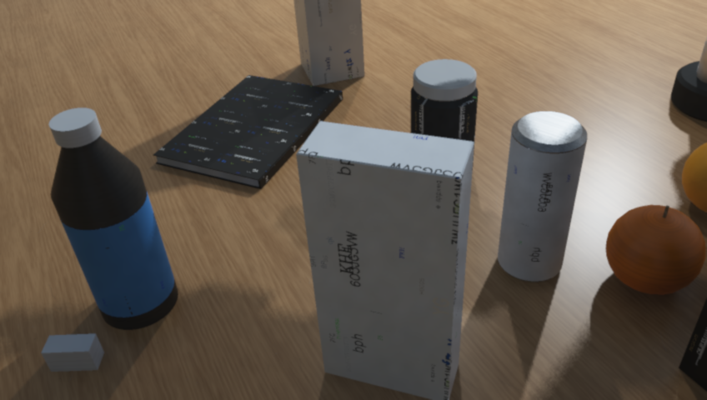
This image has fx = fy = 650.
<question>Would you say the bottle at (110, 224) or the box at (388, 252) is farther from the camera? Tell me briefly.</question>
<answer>The bottle, by depth.</answer>
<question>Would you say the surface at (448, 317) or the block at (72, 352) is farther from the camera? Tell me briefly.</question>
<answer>The block at (72, 352), by depth.</answer>
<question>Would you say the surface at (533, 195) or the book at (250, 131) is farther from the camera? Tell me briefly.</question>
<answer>The book at (250, 131), by depth.</answer>
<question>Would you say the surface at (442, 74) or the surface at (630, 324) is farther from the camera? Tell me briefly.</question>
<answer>The surface at (442, 74), by depth.</answer>
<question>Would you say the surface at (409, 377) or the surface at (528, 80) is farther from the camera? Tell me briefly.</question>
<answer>The surface at (528, 80), by depth.</answer>
